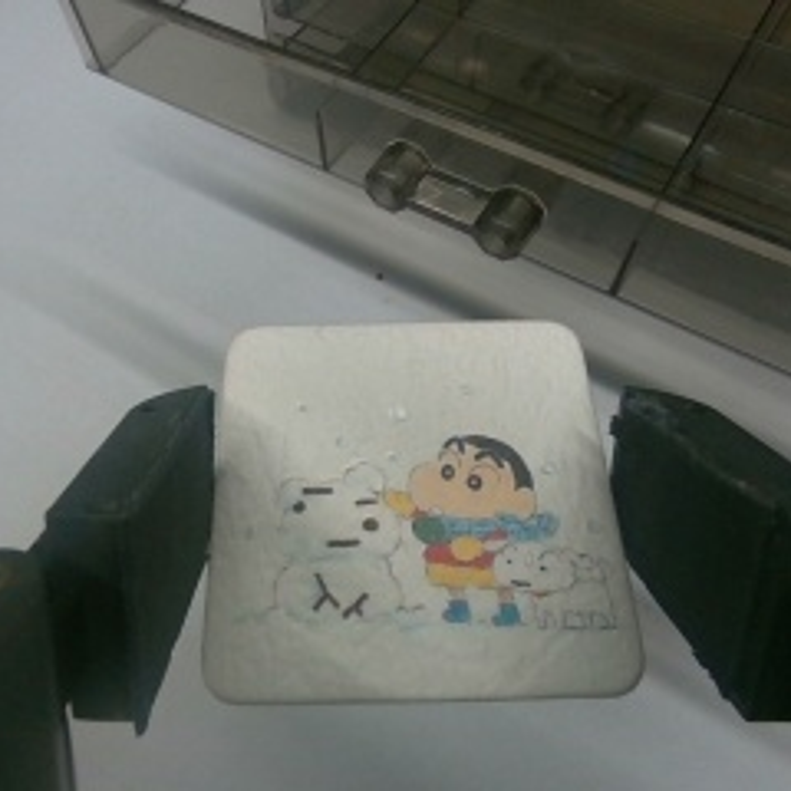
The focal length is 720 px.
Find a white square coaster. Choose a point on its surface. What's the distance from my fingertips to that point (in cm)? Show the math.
Where the fingertips would meet: at (404, 436), depth ≈ 11.2 cm
White square coaster: at (420, 581), depth ≈ 8.3 cm
Forward = object depth - fingertip depth = 8.3 - 11.2 = -2.9 cm
Right of the fingertips ≈ 0.0 cm
Down from the fingertips ≈ 1.5 cm
Straight-line distance = √(forward² + right² + down²) = √((-2.9)² + 0.0² + 1.5²) = 3.3 cm
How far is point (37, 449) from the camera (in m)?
0.207
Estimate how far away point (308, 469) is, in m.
0.090
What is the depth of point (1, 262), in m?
0.246
